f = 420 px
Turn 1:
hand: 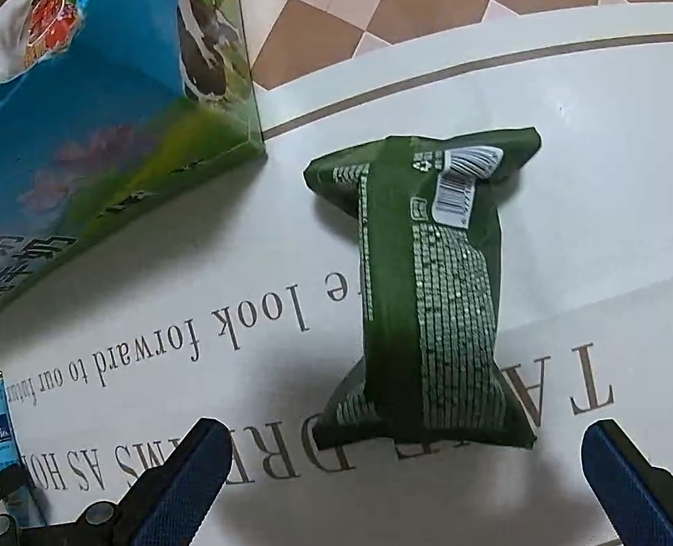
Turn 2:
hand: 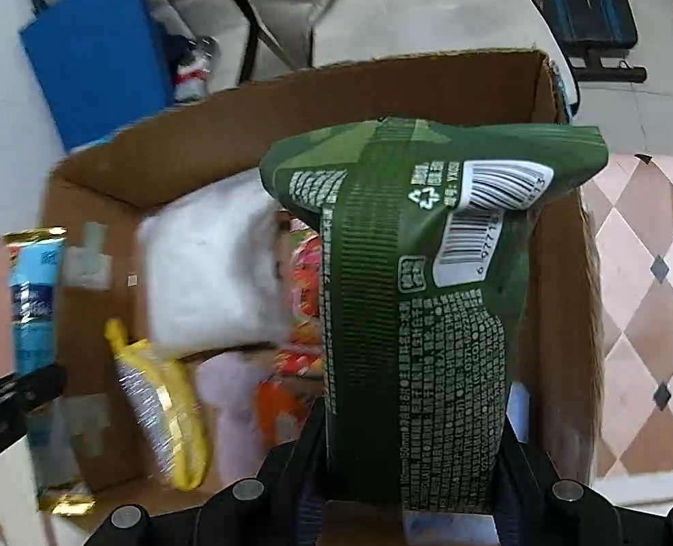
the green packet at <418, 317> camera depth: 7.9 cm
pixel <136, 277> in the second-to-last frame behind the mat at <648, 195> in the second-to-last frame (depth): 6.2 cm
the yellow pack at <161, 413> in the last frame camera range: 26.6 cm
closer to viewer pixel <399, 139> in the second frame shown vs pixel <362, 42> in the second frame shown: Pixel <399, 139> in the second frame shown
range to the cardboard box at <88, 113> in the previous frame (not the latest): 10.0 cm
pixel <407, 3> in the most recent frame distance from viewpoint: 60.5 cm
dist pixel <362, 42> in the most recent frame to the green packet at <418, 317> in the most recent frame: 66.9 cm
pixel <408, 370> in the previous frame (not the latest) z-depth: 11.8 cm
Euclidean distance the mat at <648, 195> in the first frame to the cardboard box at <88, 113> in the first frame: 18.4 cm
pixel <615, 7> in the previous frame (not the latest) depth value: 12.0 cm
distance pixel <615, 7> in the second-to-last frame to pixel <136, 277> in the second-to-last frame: 24.2 cm
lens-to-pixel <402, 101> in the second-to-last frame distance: 14.6 cm
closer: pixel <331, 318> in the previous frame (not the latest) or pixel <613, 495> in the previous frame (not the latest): Pixel <613, 495> in the previous frame (not the latest)
